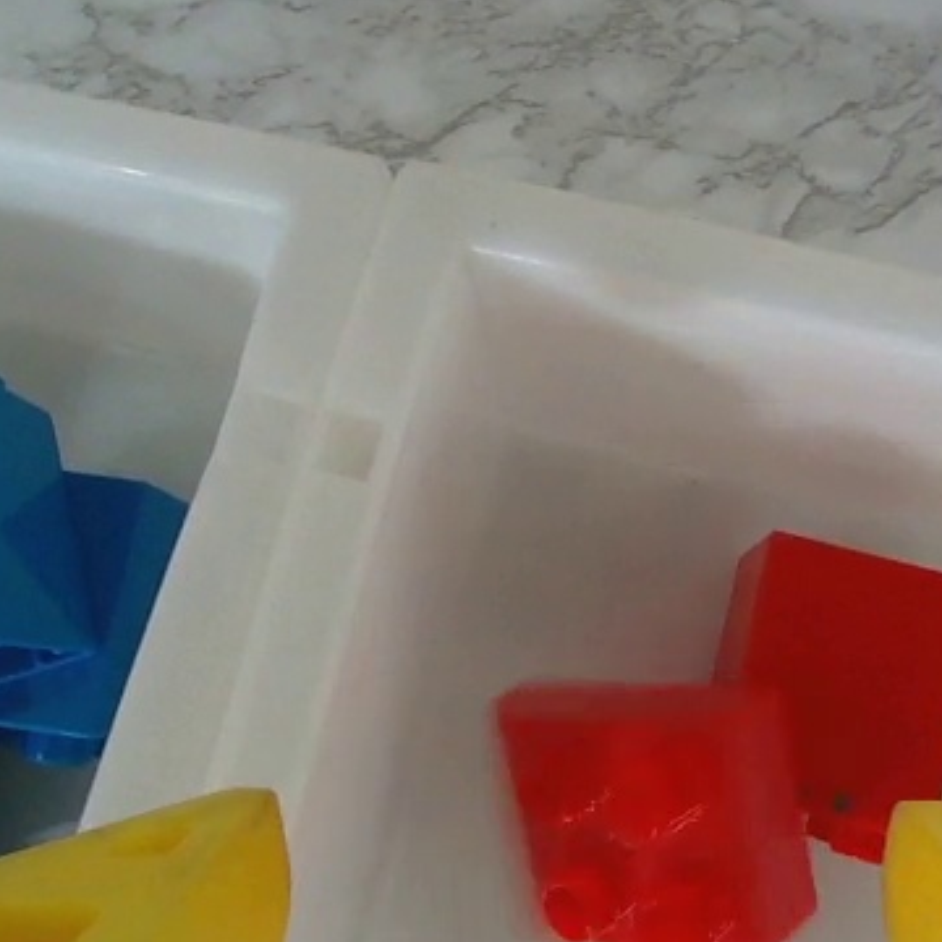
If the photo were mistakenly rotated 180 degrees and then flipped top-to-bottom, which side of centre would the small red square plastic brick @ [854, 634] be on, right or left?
left

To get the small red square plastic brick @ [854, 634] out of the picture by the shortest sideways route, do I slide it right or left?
right

